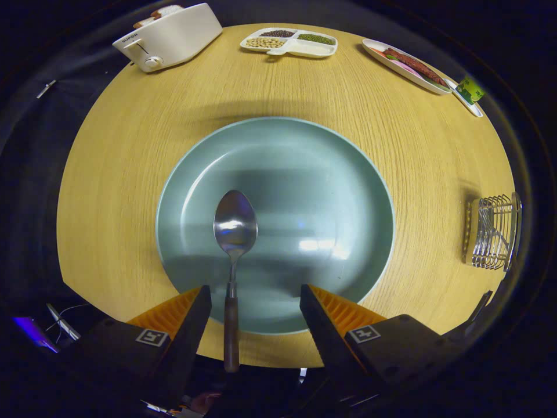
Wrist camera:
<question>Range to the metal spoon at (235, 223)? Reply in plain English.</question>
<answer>It's 165 mm away.</answer>
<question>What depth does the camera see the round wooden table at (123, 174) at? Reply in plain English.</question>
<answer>About 186 mm.</answer>
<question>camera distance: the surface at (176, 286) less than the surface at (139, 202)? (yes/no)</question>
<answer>Yes</answer>
